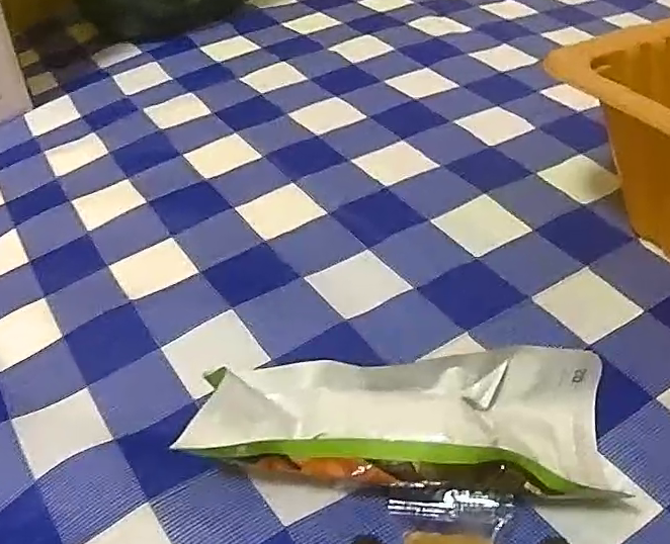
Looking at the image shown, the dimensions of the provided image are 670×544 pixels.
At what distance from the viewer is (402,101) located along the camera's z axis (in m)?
0.36

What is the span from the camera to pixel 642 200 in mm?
245

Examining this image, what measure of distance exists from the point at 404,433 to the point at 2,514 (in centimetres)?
12.0

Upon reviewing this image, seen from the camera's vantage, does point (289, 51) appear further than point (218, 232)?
Yes

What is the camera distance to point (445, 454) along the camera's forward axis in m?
0.17

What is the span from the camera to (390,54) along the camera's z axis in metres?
0.40

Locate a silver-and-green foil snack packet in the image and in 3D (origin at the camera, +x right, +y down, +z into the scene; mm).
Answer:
[399, 419], at (15, 35, 180)

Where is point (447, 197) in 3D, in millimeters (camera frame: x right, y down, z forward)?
(43, -29, 290)

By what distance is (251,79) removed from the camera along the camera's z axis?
38.7cm

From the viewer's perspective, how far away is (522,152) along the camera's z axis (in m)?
0.31

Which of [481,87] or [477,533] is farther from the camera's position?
[481,87]

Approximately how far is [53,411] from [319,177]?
0.467 feet

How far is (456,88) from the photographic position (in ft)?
1.19

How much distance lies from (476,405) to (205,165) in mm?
185

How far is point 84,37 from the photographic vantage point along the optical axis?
1.531 ft

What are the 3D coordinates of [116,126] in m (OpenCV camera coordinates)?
(-0.109, -0.073, 0.361)

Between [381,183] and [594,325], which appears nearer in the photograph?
[594,325]

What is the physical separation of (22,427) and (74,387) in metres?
0.02
